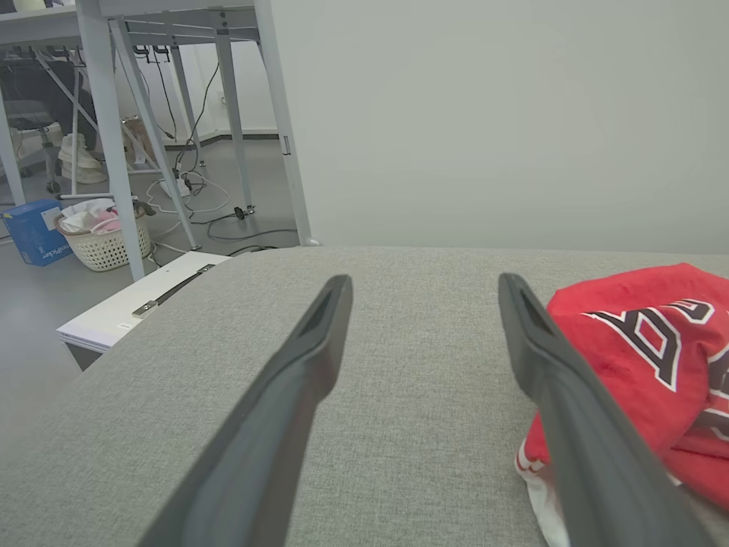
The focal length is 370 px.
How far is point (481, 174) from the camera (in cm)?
65.7
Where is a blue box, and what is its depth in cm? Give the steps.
Pixel: (40, 241)
Edges: (28, 203), (50, 262)
Apparent size = √((50 - 28)² + (262 - 203)²) = 63 px
True size ≈ 21.8 cm
Distance = focal length · true size / apparent size = 370 · 21.8 / 63 = 128.0 cm
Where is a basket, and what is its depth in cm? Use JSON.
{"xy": [97, 248], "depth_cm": 117.1}
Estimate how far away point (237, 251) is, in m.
1.26
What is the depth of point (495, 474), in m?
0.21
